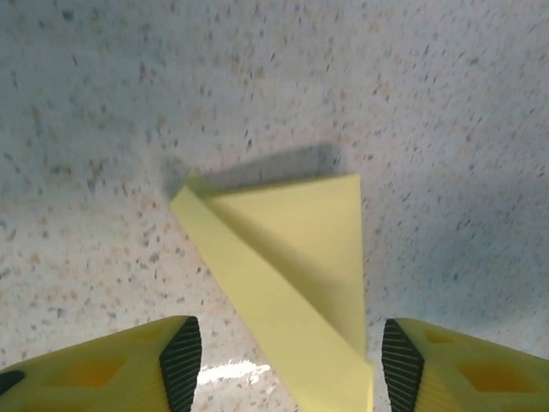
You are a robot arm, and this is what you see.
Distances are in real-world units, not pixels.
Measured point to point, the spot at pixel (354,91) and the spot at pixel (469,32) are 3.5 inches apart.
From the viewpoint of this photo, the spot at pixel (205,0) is 5.6 inches away.
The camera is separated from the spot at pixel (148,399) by 2.5 inches.
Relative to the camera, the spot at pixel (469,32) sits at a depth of 8.1 inches.
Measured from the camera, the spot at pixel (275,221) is 6.3 inches away.
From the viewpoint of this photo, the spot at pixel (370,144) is 7.3 inches away.
